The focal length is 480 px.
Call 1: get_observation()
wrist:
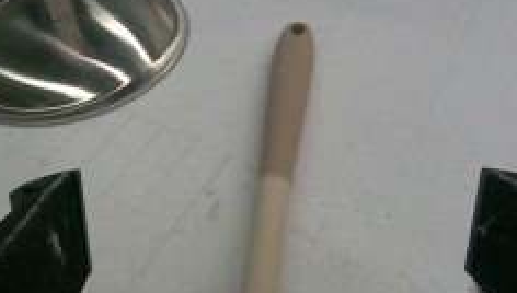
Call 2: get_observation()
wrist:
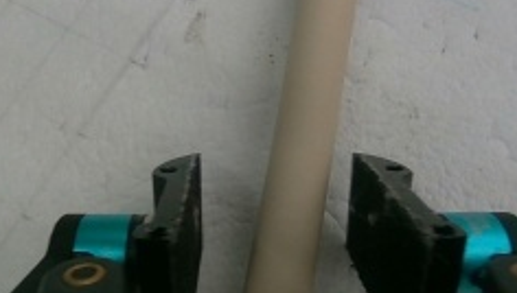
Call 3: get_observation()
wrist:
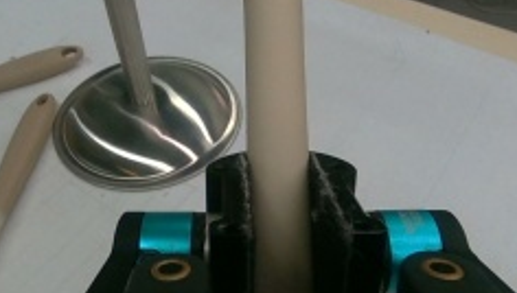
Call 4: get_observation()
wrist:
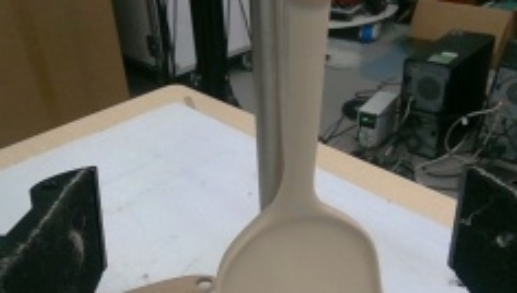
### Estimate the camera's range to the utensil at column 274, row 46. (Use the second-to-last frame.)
0.11 meters.

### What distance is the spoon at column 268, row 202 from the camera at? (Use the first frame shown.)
0.21 meters.

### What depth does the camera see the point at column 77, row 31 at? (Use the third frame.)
0.46 meters.

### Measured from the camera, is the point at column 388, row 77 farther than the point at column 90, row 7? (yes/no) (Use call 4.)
Yes.

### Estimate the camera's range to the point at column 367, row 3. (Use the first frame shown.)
0.31 meters.

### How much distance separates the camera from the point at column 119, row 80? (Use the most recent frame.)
2.09 meters.

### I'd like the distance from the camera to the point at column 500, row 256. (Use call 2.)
0.07 meters.

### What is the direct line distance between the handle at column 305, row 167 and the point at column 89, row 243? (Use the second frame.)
0.04 meters.

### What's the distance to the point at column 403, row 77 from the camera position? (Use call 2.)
0.13 meters.

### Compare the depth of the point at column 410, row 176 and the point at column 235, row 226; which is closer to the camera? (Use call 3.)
The point at column 235, row 226.

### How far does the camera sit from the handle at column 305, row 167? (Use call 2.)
0.10 meters.

